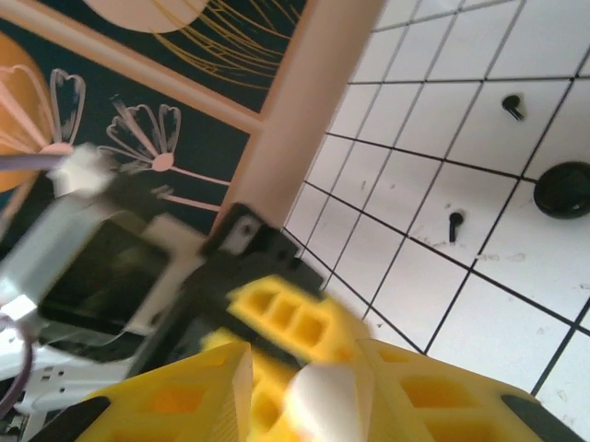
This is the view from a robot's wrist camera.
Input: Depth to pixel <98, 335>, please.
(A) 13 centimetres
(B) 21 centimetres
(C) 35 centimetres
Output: A
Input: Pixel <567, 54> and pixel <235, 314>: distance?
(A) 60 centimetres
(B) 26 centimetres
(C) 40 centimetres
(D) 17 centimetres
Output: C
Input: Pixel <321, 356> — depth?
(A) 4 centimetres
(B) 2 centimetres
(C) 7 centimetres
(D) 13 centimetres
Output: D
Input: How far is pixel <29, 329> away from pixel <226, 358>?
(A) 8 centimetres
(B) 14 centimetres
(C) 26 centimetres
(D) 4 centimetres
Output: A
